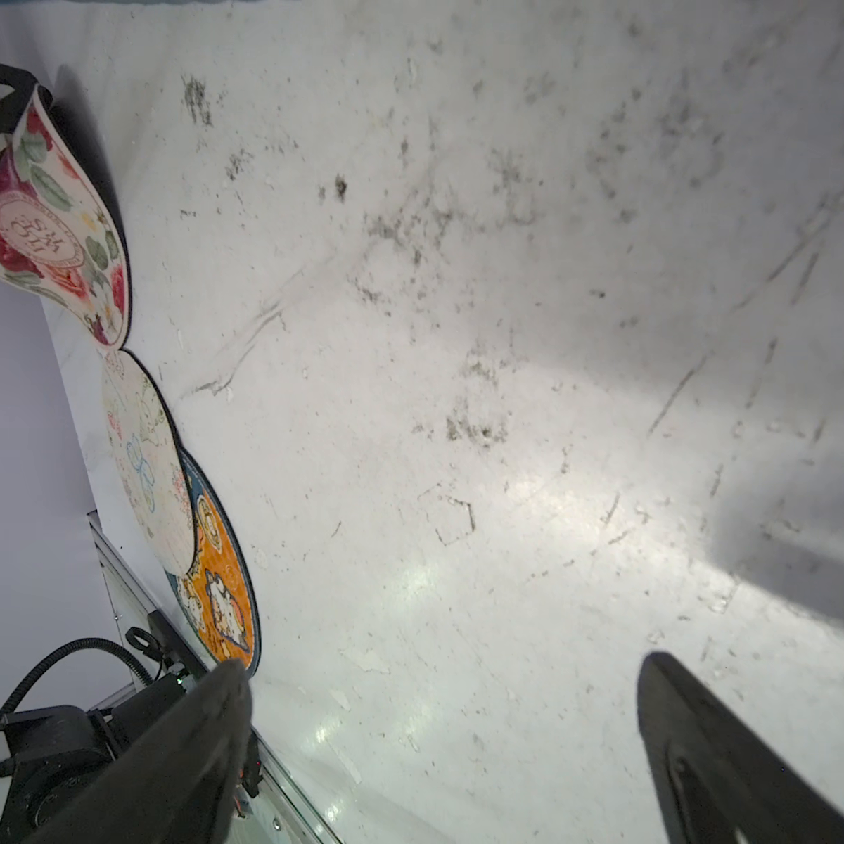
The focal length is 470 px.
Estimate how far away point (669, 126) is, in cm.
9.4
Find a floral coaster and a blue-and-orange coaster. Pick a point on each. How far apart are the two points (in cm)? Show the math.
Floral coaster: pixel (141, 432), depth ≈ 35.8 cm
Blue-and-orange coaster: pixel (216, 596), depth ≈ 34.3 cm
Gap in the image plane ≈ 12.7 cm
Depth gap = 35.8 - 34.3 = 1.5 cm
Straight-line distance = sqrt(gap in the image plane^2 + depth gap^2) = sqrt(12.7^2 + 1.5^2) = 12.8 cm
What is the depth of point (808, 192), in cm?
8.3
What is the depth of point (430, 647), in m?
0.191
